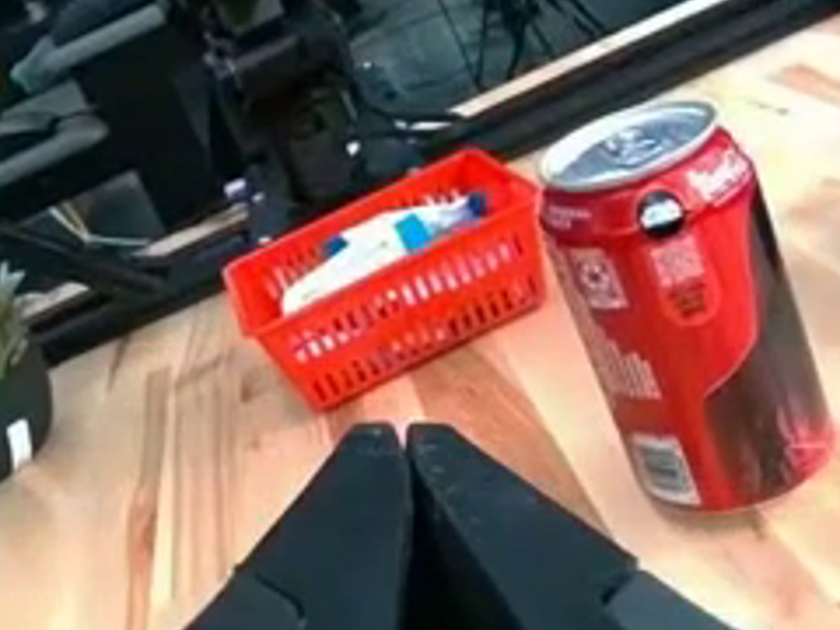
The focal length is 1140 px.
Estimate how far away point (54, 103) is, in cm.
130.5
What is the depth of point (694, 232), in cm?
31.8
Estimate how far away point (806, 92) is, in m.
0.647
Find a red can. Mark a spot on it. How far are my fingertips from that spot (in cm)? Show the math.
Where the fingertips would meet: pixel (417, 470), depth ≈ 10.9 cm
Red can: pixel (652, 204), depth ≈ 31.7 cm
Forward = object depth − fingertip depth = 31.7 − 10.9 = 20.8 cm
Right of the fingertips ≈ 8.6 cm
Down from the fingertips ≈ -3.9 cm
Total distance = √(forward² + right² + down²) = √(20.8² + 8.6² + (-3.9)²) = 22.8 cm
